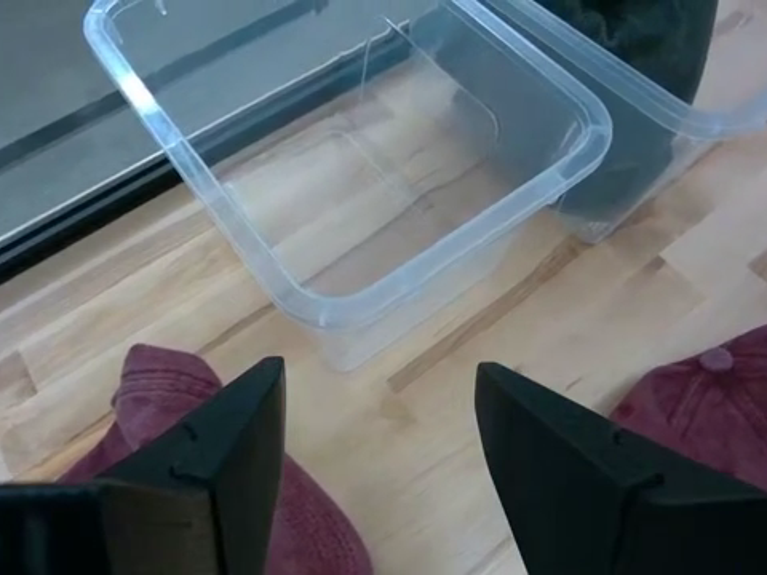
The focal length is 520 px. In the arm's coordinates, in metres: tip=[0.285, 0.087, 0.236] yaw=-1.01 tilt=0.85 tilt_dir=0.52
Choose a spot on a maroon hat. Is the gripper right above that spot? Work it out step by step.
Maroon hat: pixel (742, 406)
Where the gripper would land: (341, 508)
Offset right in the image ≈ 0.239 m
Offset up in the image ≈ 0.051 m
Image right, in the arm's axes = (cos(yaw), sin(yaw)) = (cos(-1.01), sin(-1.01)) = (0.532, -0.847)
Image up, in the arm's axes = (-sin(yaw), cos(yaw)) = (0.847, 0.532)
Move = offset right × image right + offset up × image up = 0.239 × (0.532, -0.847) + 0.051 × (0.847, 0.532) = (0.170, -0.175) m
Target = tip + move = (0.285, 0.087) + (0.170, -0.175) = (0.455, -0.088) m
Length of the move = √(0.170² + (-0.175)²) = 0.244 m
Lined up (within 0.02 m)? 0.244 ≥ 0.02, so no
